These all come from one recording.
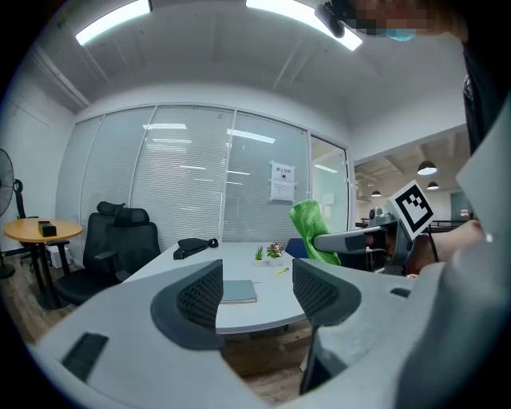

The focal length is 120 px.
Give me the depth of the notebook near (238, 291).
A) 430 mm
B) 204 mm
A
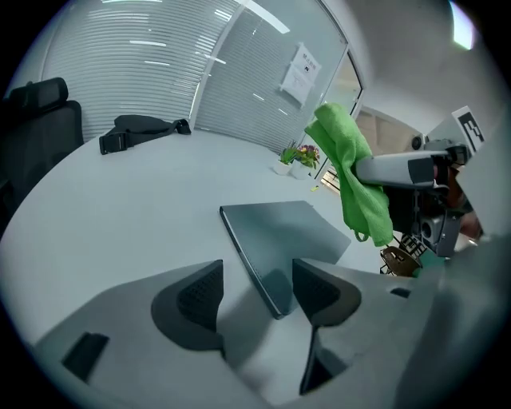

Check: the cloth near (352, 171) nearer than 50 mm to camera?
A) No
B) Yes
A
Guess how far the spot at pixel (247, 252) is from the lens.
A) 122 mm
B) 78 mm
A
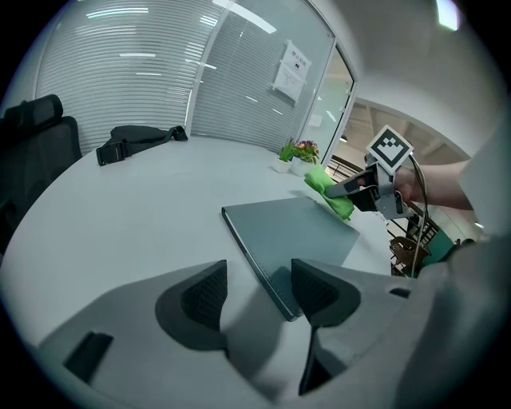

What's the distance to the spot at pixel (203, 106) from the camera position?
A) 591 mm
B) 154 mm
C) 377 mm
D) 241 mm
A
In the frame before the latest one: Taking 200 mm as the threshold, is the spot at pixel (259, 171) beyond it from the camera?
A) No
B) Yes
B
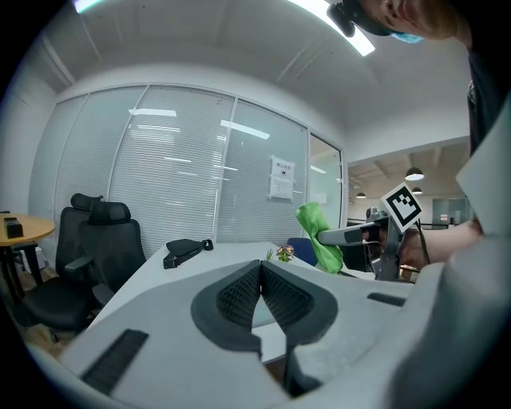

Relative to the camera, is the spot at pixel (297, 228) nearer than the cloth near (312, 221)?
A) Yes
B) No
B
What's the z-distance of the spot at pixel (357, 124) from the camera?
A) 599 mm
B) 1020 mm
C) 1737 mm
C
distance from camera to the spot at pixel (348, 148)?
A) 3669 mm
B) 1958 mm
B
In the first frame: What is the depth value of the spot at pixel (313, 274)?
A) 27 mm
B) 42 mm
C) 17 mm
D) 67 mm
D
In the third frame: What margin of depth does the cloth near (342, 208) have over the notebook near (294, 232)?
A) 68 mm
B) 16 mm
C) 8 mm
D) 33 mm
A
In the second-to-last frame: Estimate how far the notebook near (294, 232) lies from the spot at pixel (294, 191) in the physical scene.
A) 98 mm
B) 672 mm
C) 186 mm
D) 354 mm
C
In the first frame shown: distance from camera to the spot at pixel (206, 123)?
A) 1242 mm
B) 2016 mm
A
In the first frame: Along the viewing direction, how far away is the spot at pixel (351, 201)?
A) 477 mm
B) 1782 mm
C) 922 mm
B
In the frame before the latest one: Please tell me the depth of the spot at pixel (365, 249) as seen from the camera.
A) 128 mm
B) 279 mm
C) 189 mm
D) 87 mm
C
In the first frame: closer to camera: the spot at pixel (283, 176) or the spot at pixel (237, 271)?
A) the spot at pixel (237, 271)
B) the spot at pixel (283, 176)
A
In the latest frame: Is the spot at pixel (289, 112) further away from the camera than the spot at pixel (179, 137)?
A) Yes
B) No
A
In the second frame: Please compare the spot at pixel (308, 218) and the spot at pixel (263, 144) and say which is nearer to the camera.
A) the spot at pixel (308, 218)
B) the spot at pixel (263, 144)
A
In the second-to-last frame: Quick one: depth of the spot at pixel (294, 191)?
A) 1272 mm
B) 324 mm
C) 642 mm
B
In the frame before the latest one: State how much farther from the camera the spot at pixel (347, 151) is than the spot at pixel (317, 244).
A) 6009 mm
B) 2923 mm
B
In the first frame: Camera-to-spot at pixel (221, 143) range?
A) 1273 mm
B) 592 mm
A
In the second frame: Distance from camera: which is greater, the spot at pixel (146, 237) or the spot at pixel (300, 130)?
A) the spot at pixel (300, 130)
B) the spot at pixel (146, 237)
A
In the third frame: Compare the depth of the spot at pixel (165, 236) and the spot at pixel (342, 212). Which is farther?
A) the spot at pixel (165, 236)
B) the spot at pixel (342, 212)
B
